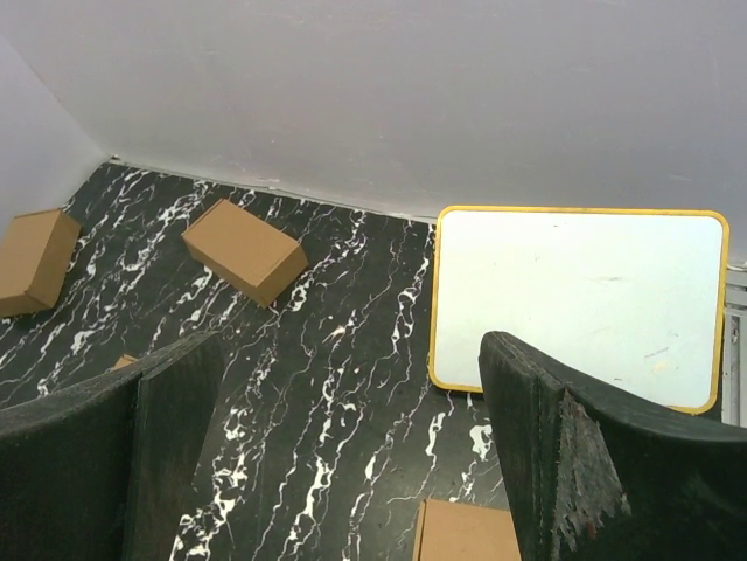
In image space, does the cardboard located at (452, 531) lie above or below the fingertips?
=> below
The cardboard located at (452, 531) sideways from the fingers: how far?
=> 3.4 in right
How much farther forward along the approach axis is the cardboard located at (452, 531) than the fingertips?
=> 0.6 in
